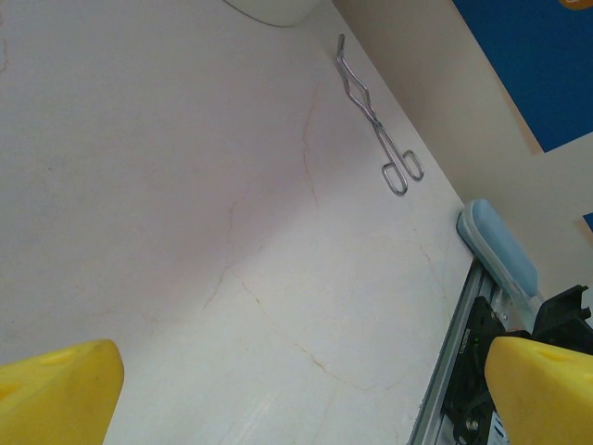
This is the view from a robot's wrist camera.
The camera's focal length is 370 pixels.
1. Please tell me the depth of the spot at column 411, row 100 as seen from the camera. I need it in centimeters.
64.4 cm
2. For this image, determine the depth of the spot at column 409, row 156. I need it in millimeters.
538 mm
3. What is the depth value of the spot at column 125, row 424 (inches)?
7.8 in
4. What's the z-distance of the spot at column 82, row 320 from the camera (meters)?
0.203 m
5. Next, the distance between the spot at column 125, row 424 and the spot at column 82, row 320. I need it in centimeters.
6.2 cm
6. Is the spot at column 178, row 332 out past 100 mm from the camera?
yes
